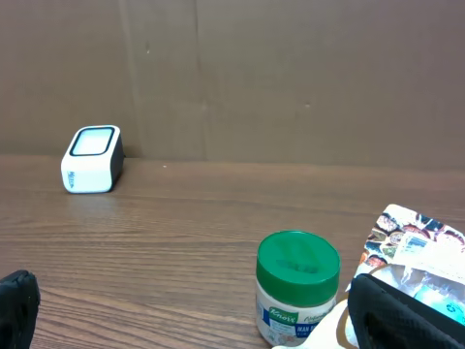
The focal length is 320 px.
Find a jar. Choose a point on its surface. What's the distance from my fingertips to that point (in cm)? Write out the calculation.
Where the fingertips would meet: pixel (198, 289), depth ~ 9.5 cm
Jar: pixel (297, 258), depth ~ 24.9 cm
Forward = object depth - fingertip depth = 24.9 - 9.5 = 15.4 cm
Right of the fingertips ~ 7.8 cm
Down from the fingertips ~ 3.3 cm
Total distance = sqrt(forward**2 + right**2 + down**2) = sqrt(15.4**2 + 7.8**2 + 3.3**2) = 17.6 cm
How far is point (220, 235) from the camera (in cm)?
42.1
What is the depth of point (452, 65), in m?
0.480
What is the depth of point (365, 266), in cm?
25.8
